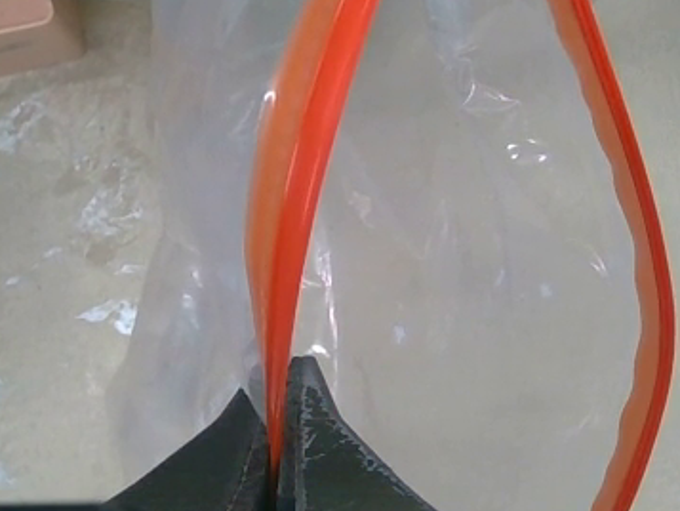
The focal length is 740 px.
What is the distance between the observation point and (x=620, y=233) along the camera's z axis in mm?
351

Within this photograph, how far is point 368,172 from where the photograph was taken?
1.157 feet

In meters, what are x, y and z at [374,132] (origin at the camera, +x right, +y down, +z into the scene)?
(0.016, -0.059, 0.355)

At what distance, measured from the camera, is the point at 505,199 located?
352 mm

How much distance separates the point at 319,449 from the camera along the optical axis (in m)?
0.095

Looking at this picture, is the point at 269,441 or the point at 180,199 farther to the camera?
the point at 180,199

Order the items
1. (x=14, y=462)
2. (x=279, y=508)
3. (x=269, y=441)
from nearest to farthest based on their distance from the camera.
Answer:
(x=279, y=508), (x=269, y=441), (x=14, y=462)

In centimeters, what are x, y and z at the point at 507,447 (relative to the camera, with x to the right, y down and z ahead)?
(7.7, 8.7, 34.0)

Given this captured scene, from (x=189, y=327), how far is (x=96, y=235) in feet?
0.205

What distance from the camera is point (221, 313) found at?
0.341 meters

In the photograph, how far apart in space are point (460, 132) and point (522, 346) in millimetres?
105

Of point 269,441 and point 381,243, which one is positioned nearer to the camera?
point 269,441

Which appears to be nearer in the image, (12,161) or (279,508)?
(279,508)

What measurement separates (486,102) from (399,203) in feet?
0.214

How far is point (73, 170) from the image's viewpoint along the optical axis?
1.150 feet

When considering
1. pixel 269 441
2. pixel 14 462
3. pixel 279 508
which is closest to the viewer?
pixel 279 508

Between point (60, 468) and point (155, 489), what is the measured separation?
0.284 m

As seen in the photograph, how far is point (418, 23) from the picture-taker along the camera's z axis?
0.360 meters

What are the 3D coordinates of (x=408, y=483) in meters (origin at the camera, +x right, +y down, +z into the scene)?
(0.031, 0.103, 0.338)

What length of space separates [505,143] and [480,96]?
26 mm

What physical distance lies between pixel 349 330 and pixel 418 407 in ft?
0.154

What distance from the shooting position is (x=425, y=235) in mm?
350

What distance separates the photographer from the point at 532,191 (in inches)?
13.90
